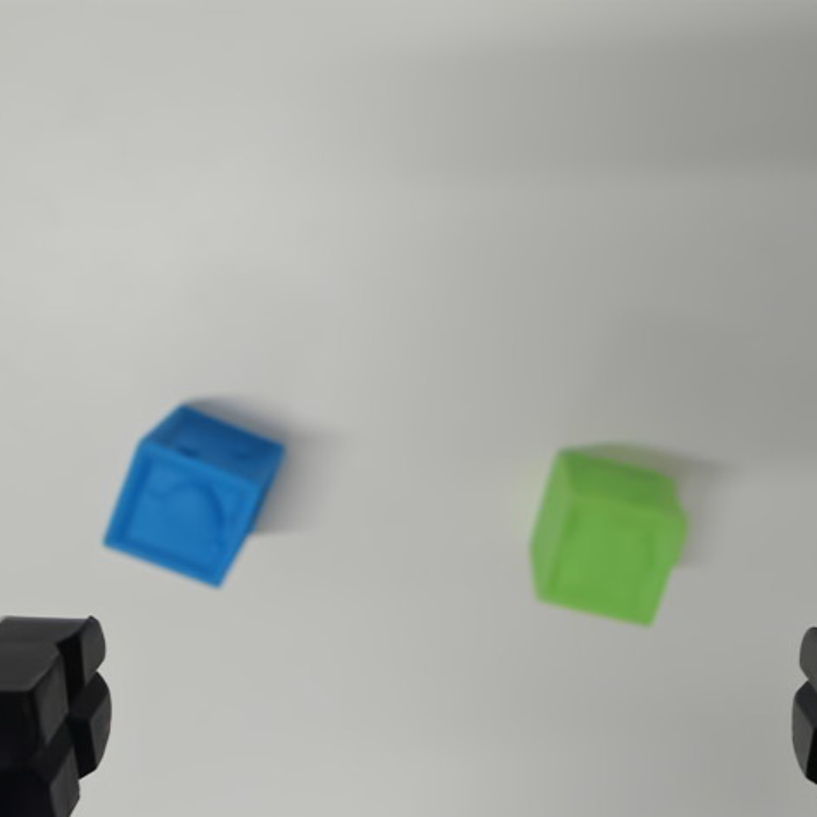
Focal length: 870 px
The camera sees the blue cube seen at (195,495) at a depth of 37.9 centimetres.
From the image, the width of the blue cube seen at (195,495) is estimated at 5.8 centimetres.
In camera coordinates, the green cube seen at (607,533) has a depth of 38.5 centimetres.
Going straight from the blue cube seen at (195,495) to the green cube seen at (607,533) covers 18.0 centimetres.
